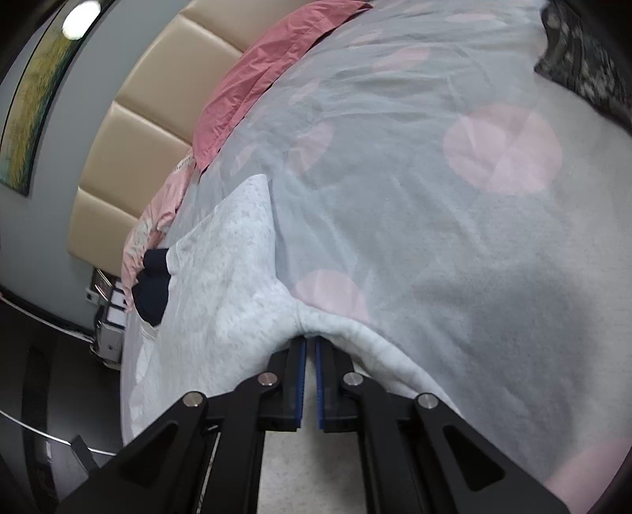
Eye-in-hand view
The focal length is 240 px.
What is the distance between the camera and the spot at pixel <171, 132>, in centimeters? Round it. 80 centimeters
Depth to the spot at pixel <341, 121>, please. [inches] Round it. 8 inches
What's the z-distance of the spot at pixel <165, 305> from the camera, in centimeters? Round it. 31 centimeters
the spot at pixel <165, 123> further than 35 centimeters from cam Yes
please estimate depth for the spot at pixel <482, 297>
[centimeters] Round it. 8 centimeters
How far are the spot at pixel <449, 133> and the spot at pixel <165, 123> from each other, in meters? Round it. 1.10 meters
